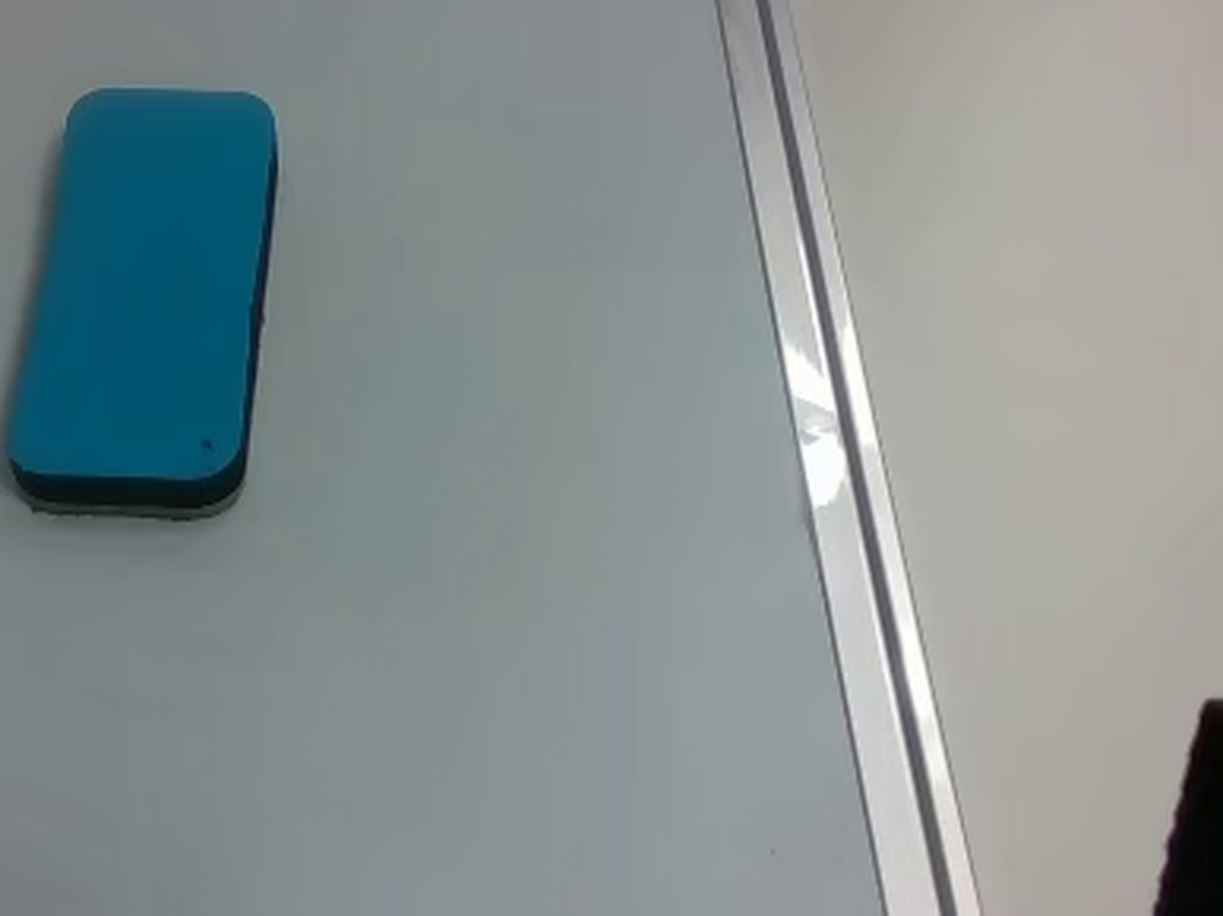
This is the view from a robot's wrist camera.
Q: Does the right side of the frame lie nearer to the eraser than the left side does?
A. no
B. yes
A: A
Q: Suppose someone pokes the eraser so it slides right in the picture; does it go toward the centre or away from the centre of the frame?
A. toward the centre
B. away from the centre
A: A
